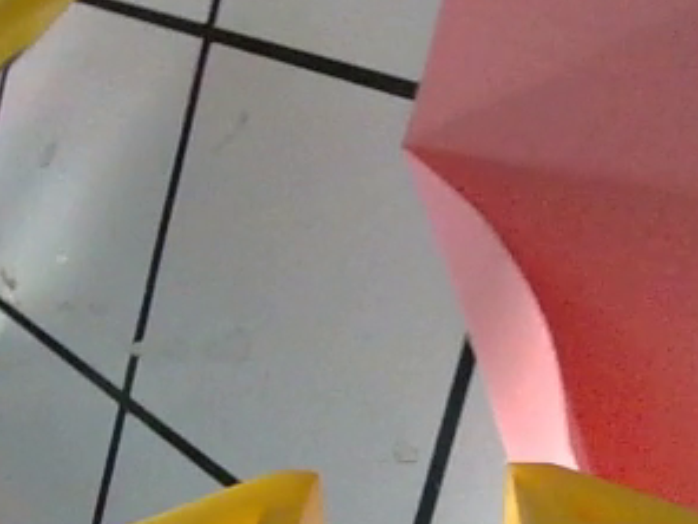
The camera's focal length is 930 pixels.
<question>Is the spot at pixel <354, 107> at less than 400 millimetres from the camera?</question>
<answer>Yes.</answer>
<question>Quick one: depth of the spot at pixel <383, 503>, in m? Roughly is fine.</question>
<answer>0.19 metres.</answer>
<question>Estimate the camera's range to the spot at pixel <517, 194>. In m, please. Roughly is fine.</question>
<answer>0.17 metres.</answer>
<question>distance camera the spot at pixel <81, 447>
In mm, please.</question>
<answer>270 millimetres.</answer>
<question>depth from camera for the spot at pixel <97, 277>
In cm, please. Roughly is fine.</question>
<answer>27 centimetres.</answer>
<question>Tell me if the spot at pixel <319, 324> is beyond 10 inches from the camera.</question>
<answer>No.</answer>
